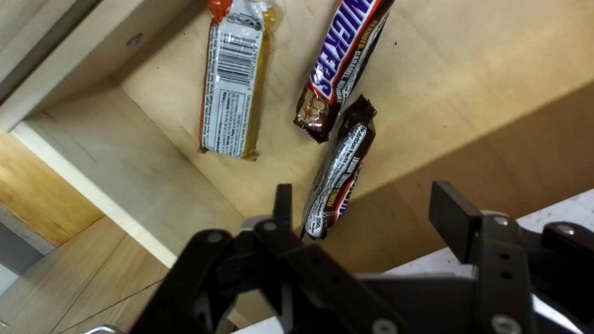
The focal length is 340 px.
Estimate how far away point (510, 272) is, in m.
0.090
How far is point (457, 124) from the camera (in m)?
0.263
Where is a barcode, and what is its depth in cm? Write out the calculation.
Position in the image: (238, 54)
Opposite edges: (232, 82), (241, 37)
Size in the image = sqrt((241 - 232)^2 + (82 - 37)^2) = 46 px
Physical size ≈ 3.1 cm
Depth = focal length * physical size / size in the image = 340 * 3.1 / 46 = 22.9 cm
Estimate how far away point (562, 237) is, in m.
0.111
